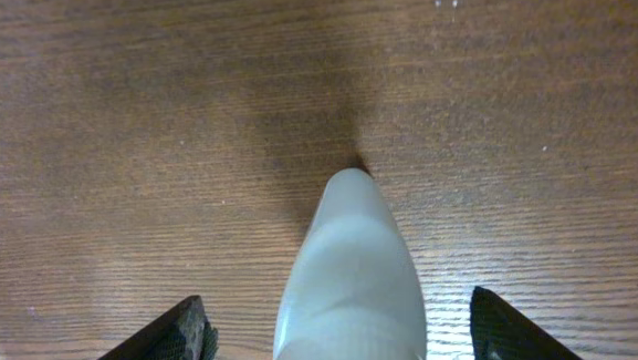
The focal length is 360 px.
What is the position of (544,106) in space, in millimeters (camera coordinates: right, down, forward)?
(96, -31, 151)

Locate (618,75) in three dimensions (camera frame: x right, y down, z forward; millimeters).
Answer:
(124, -43, 146)

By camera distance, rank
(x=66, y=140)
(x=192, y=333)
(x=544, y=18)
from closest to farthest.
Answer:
(x=192, y=333)
(x=544, y=18)
(x=66, y=140)

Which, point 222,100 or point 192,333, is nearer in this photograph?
point 192,333

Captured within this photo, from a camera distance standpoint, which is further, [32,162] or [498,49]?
[32,162]

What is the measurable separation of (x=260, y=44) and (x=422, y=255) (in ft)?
0.392

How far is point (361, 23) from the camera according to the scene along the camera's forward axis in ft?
0.499

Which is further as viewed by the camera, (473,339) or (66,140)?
(66,140)

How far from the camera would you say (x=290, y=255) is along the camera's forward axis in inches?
6.74

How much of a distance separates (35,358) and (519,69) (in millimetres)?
280

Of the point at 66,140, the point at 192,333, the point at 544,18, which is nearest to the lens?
the point at 192,333

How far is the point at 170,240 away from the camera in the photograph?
0.175 meters

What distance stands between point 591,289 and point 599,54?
0.340ft

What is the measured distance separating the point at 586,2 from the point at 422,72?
7.0 cm

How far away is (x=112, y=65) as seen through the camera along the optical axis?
16.4 centimetres

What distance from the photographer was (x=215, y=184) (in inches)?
6.64

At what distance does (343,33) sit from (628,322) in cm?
18.6

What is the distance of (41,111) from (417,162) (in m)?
0.177

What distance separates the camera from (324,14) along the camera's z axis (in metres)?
0.153

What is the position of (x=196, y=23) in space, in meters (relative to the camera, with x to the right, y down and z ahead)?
(-0.054, -0.068, 0.158)

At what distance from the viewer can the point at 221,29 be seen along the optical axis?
15.7 centimetres

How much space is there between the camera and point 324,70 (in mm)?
156

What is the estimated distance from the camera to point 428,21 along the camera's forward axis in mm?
149
